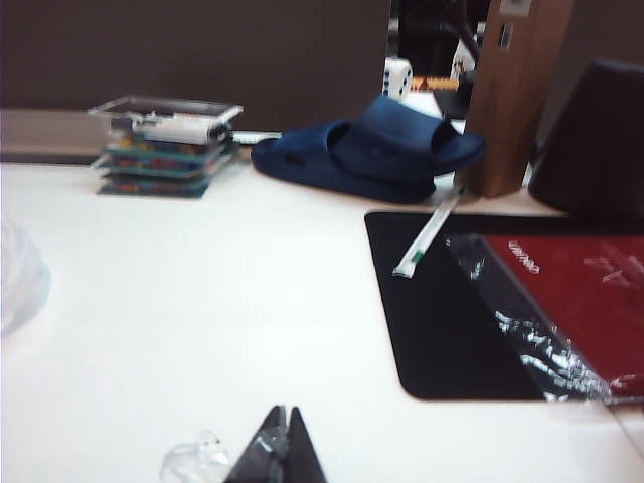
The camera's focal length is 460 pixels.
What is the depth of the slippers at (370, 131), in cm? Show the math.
Real size ≈ 12.6 cm
Edges: (358, 195), (378, 96)
Size in the image = √((378 - 358)² + (195 - 96)²) = 101 px
Depth = focal length × real size / size in the image = 460 × 12.6 / 101 = 57.4 cm
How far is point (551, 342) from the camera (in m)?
0.35
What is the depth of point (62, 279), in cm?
40.6
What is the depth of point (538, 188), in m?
0.61
